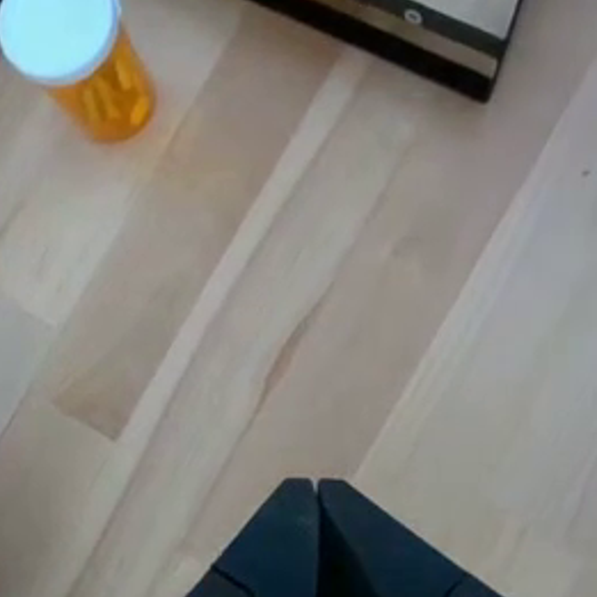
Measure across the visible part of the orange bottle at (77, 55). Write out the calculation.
Real span ≈ 3.7 cm
Opposite edges: (47, 86), (119, 13)
Span in the image = √((119 - 47)² + (86 - 13)²) = 103 px
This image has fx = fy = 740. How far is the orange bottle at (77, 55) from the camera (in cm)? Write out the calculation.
Depth = focal length · real span / span in the image = 740 · 3.7 / 103 = 26.6 cm
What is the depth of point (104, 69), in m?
0.275
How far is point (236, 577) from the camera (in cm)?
7.2
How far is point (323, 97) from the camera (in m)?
0.316
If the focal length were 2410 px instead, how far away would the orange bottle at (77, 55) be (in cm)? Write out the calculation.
Depth = focal length · real span / span in the image = 2410 · 3.7 / 103 = 86.6 cm
